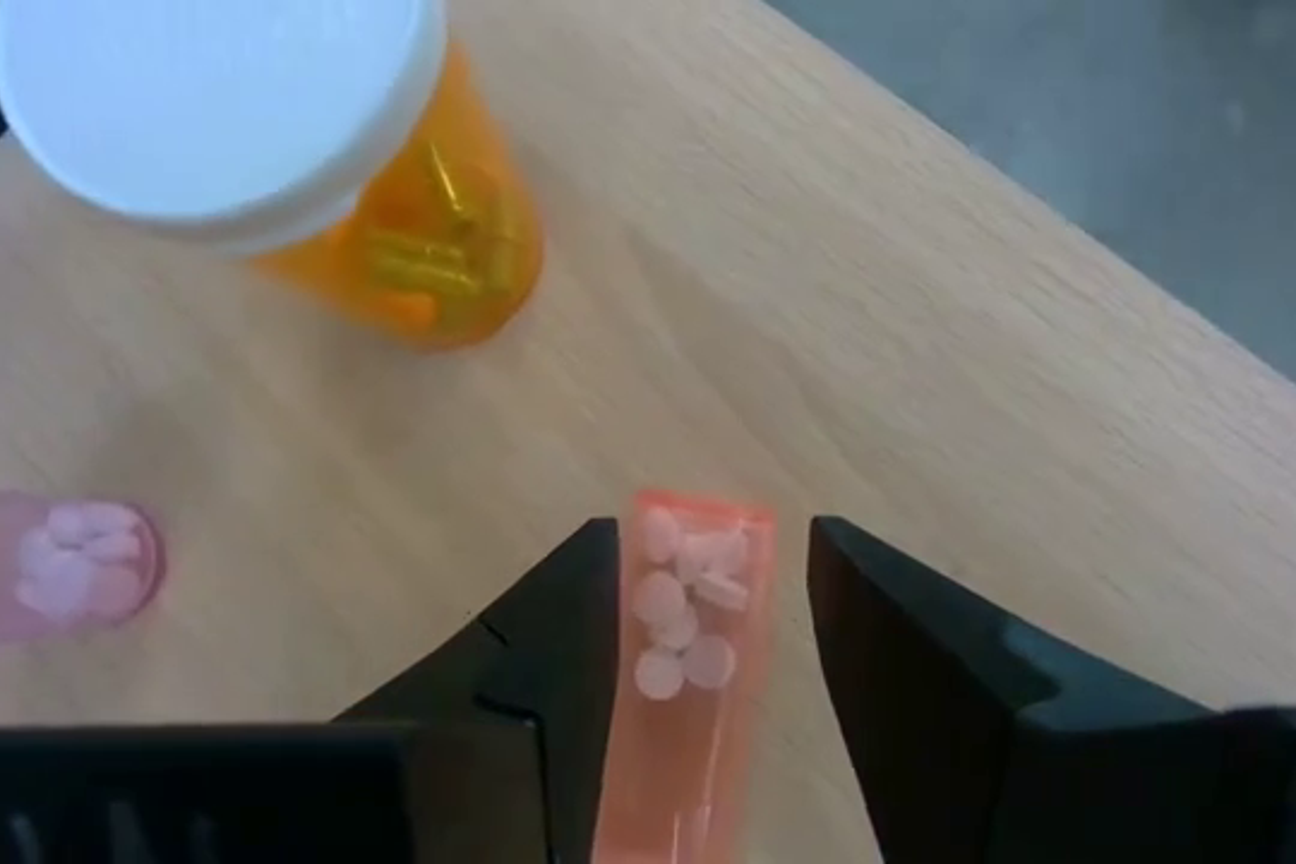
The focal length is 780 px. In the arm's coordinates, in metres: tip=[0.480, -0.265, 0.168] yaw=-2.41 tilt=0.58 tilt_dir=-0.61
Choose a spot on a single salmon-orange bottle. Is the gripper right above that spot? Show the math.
Single salmon-orange bottle: at (682, 661)
Spot straight below the gripper: (736, 561)
Gap right in the image: about -0.008 m
Gap up in the image: about -0.015 m
Image right, in the arm's axes = (cos(yaw), sin(yaw)) = (cos(-2.41), sin(-2.41)) = (-0.744, -0.668)
Image up, in the arm's axes = (-sin(yaw), cos(yaw)) = (0.668, -0.744)
Move = gap right * image right + gap up * image up = -0.008 * (-0.744, -0.668) + (-0.015) * (0.668, -0.744) = (-0.004, 0.017) m
Goal = tip + move = (0.480, -0.265) + (-0.004, 0.017) = (0.476, -0.248) m
Distance to move = sqrt((-0.004)^2 + 0.017^2) = 0.017 m
Lined up (within 0.02 m)? 0.017 < 0.02, so yes
